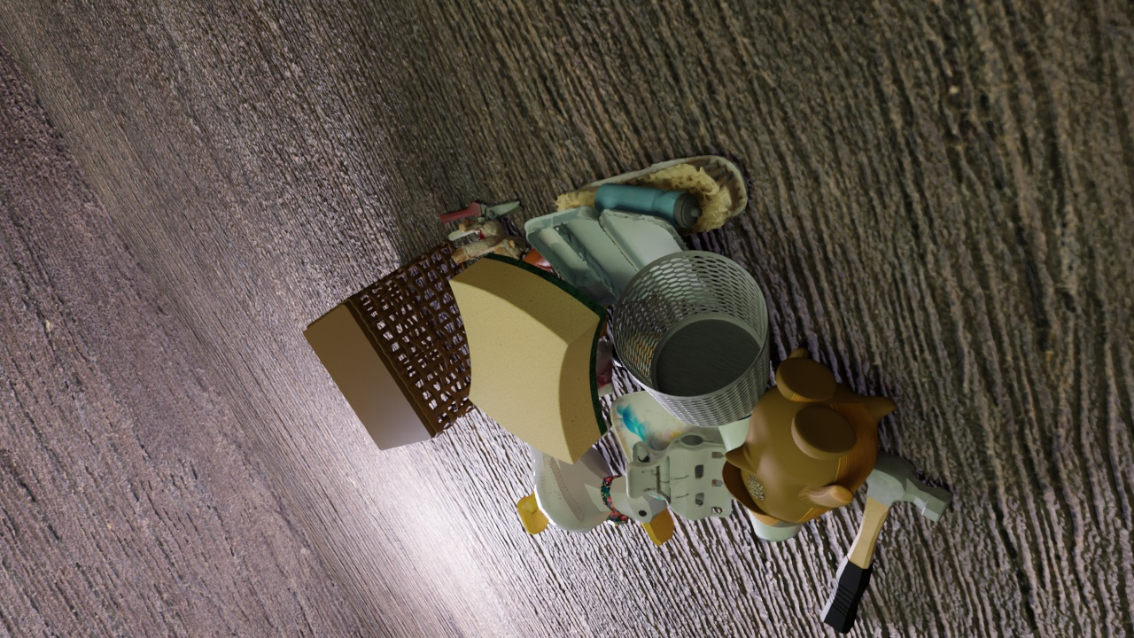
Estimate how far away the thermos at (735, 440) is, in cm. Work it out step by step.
Opposite edges: (727, 424), (783, 541)
Real size across the view: about 16.5 cm
Apparent size = sqrt((783 - 727)^2 + (541 - 424)^2) = 130 px
Focal length: about 810 px
Depth = focal length * real size / apparent size = 810 * 16.5 / 130 = 102.8 cm
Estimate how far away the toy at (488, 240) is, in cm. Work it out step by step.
Opposite edges: (450, 255), (526, 248)
Real size across the view: about 11.2 cm
Apparent size = sqrt((526 - 450)^2 + (255 - 248)^2) = 76 px
Depth = focal length * real size / apparent size = 810 * 11.2 / 76 = 119.4 cm
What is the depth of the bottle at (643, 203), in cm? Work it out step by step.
Opposite edges: (596, 191), (699, 214)
Real size across the view: about 11.5 cm
Apparent size = sqrt((699 - 596)^2 + (214 - 191)^2) = 106 px
Depth = focal length * real size / apparent size = 810 * 11.5 / 106 = 87.9 cm
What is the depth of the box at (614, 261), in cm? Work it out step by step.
Opposite edges: (530, 244), (685, 244)
Real size across the view: about 18.1 cm
Apparent size = 685 - 530 = 155 px
Depth = focal length * real size / apparent size = 810 * 18.1 / 155 = 94.6 cm
